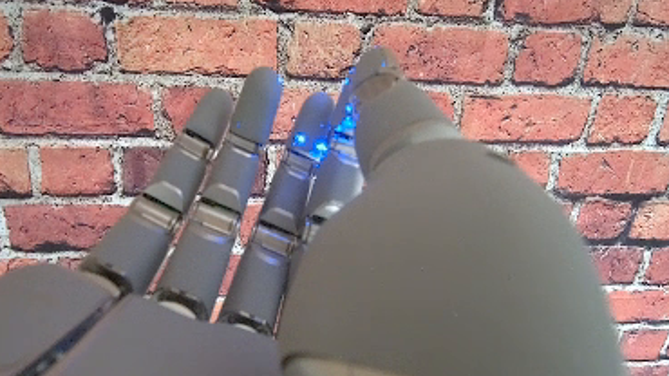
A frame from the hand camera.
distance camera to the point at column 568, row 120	61 cm
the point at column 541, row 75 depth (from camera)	58 cm
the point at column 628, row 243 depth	69 cm
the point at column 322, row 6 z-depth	49 cm
